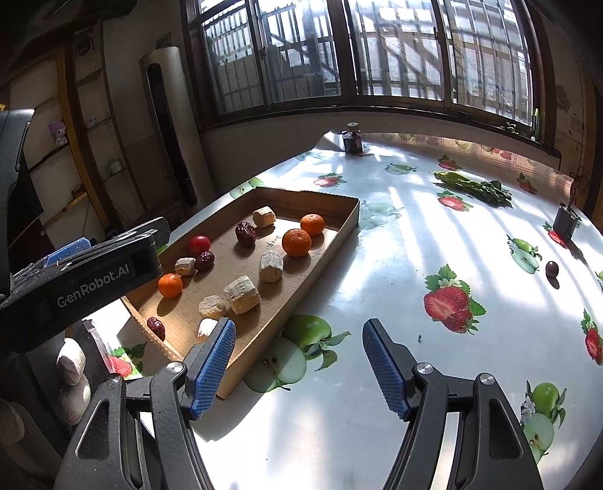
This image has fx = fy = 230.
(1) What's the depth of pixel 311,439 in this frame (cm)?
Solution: I'd say 13.0 centimetres.
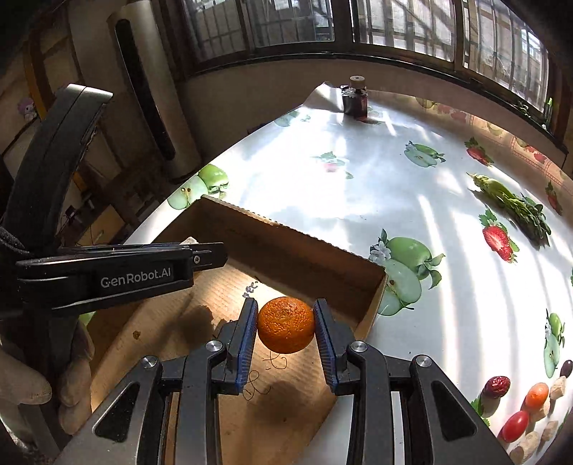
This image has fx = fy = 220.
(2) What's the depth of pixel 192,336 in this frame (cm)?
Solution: I'd say 16.6 centimetres.
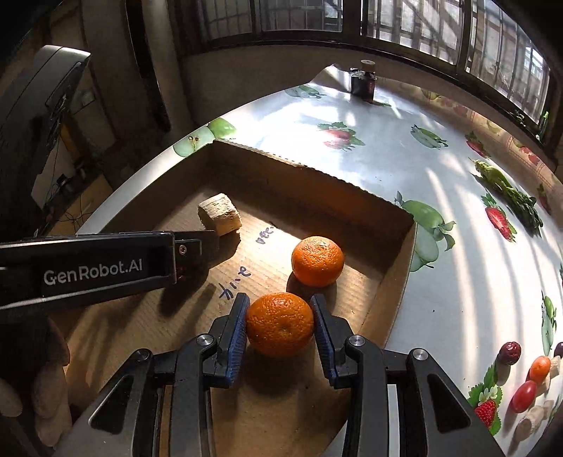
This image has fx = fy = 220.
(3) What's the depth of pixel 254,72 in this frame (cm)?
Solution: I'd say 106.4 centimetres.
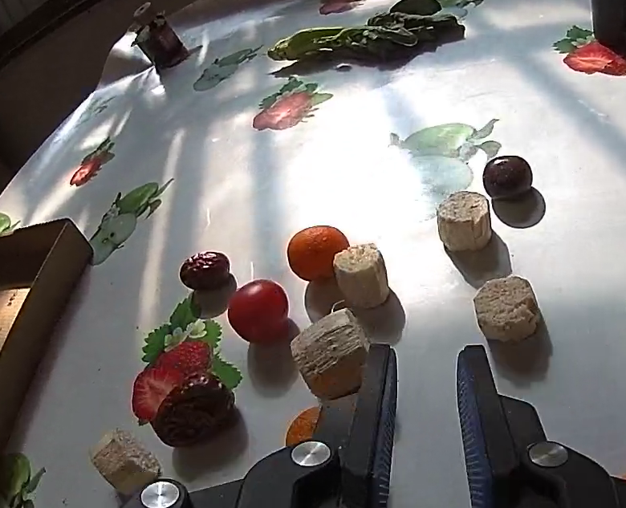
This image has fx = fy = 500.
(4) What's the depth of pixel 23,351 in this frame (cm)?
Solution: I'd say 31.1 centimetres.
